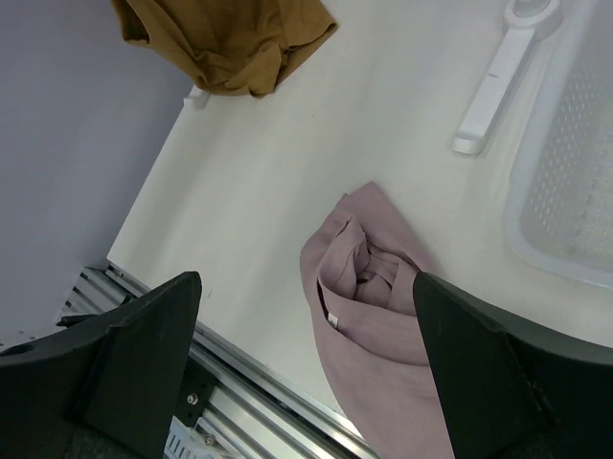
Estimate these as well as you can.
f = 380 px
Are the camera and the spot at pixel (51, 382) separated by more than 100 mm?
no

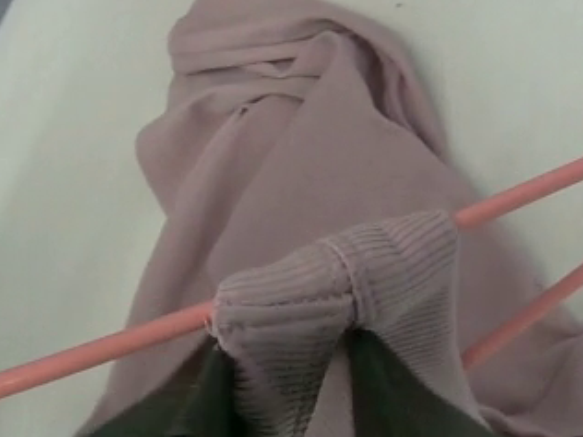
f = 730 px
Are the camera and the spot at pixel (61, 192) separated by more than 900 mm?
no

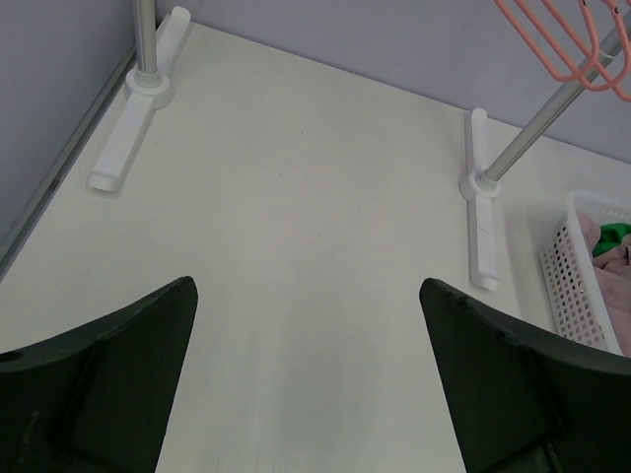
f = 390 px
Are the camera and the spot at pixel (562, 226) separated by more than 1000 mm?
no

